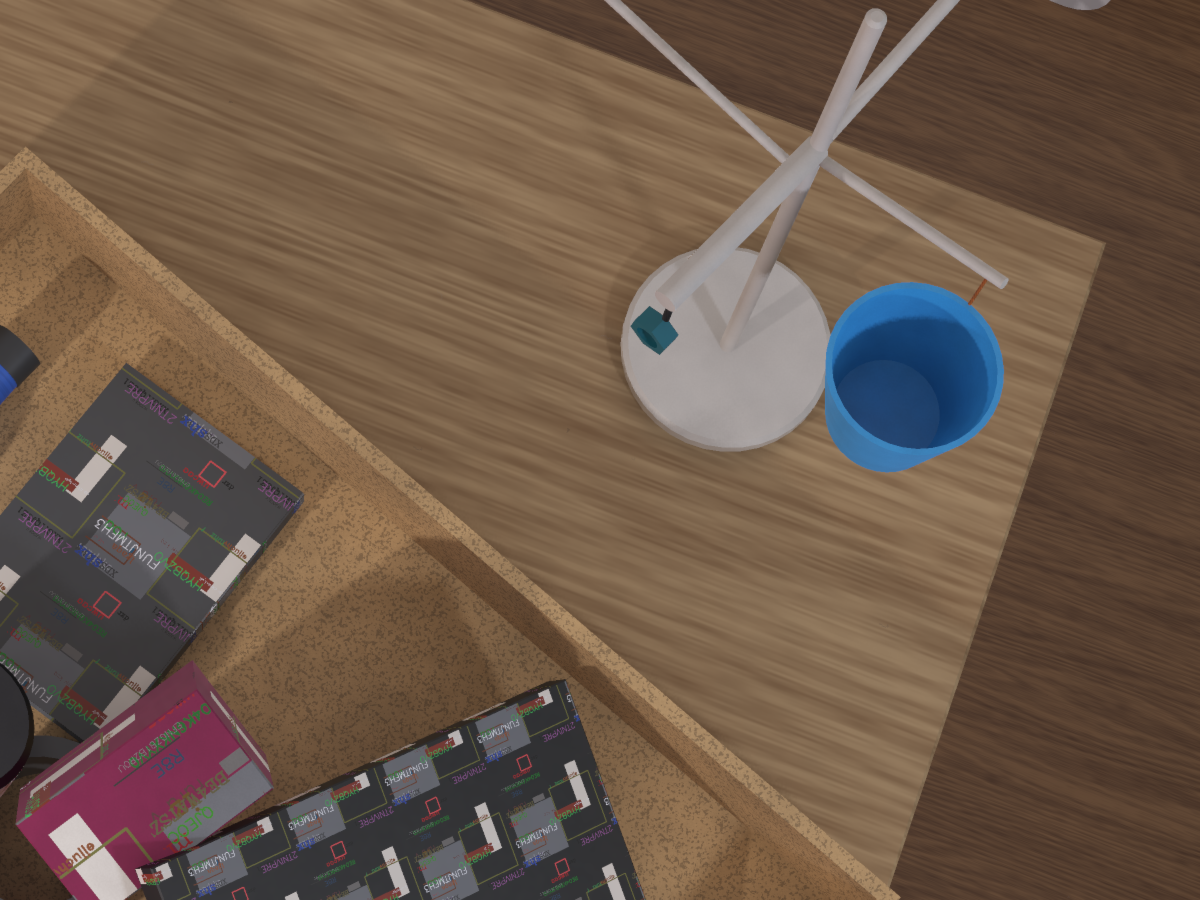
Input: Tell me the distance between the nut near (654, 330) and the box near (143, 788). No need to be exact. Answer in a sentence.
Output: A string stretched from the nut near (654, 330) to the box near (143, 788) would measure 1 foot.
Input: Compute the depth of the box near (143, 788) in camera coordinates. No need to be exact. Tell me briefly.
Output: The scene depth at the box near (143, 788) is 5 feet.
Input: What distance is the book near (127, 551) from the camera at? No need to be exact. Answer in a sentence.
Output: Seen from the camera, the book near (127, 551) lies at a depth of 5 feet.
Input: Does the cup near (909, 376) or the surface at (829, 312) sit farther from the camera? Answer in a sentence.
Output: In this photo, of the cup near (909, 376) and the surface at (829, 312), the more distant one is the surface at (829, 312).
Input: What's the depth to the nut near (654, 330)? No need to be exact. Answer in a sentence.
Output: The distance between the lens and the nut near (654, 330) is 5 feet.
